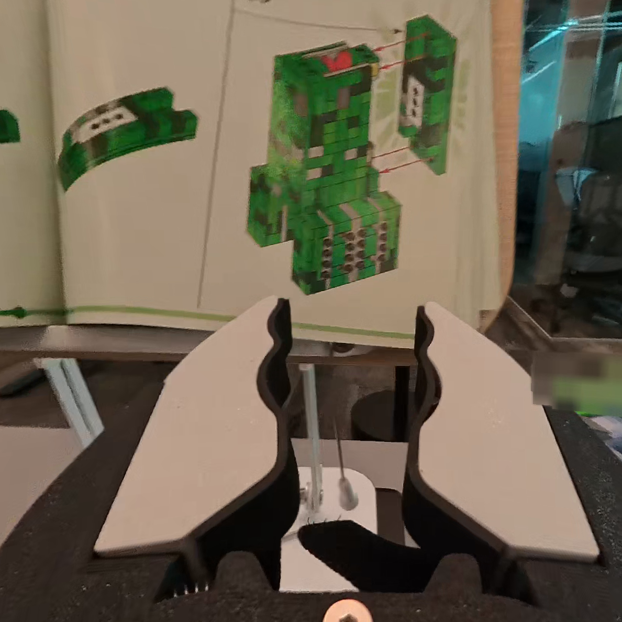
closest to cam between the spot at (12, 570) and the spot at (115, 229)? the spot at (12, 570)
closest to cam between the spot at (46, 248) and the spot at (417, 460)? the spot at (417, 460)
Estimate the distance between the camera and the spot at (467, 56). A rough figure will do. 0.18 m
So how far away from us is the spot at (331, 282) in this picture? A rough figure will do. 0.17 m
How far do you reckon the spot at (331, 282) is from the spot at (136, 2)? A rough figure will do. 0.14 m
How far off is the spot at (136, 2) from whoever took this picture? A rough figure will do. 0.19 m
